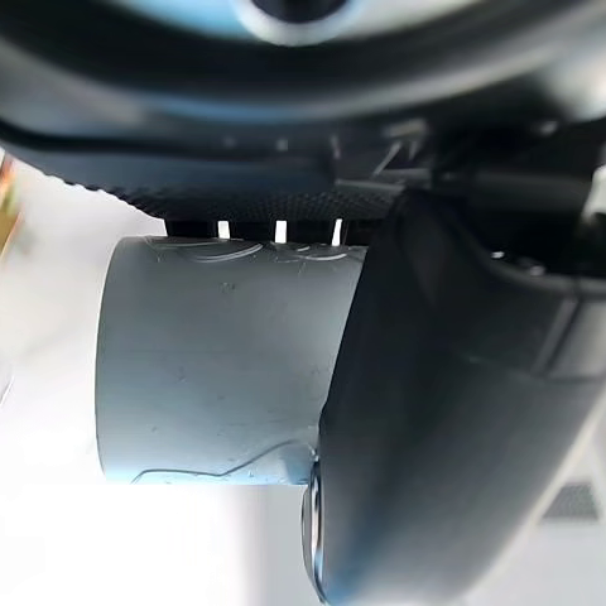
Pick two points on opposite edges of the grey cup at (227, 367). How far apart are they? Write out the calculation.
Real size ≈ 5.8 cm
Opposite edges: (221, 479), (234, 240)
Apparent size = √((234 − 221)² + (479 − 240)²) = 239 px
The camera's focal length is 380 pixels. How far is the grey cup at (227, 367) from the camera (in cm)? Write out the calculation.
Distance = focal length × real size / apparent size = 380 × 5.8 / 239 = 9.2 cm
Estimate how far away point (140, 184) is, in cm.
6.1
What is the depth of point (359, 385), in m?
0.061
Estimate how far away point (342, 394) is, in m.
0.066
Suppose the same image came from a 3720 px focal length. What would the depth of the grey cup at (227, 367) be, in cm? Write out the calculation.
Distance = focal length × real size / apparent size = 3720 × 5.8 / 239 = 90.3 cm
